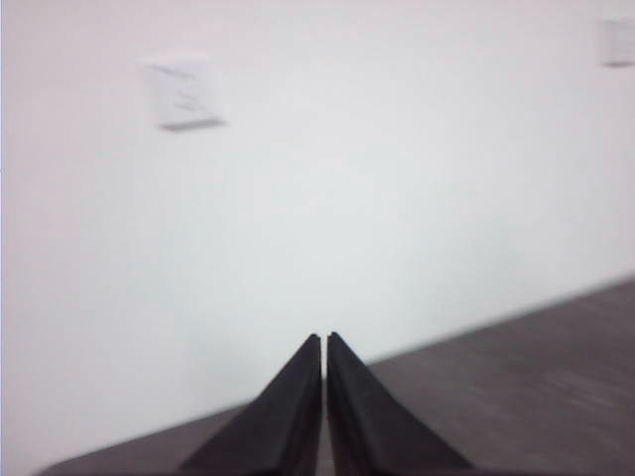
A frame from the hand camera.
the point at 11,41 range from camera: 56cm.
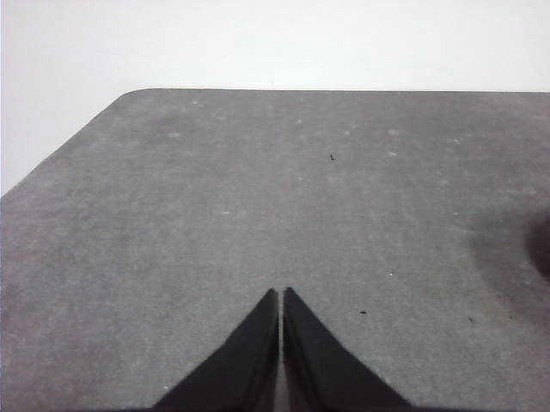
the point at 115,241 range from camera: 33cm.
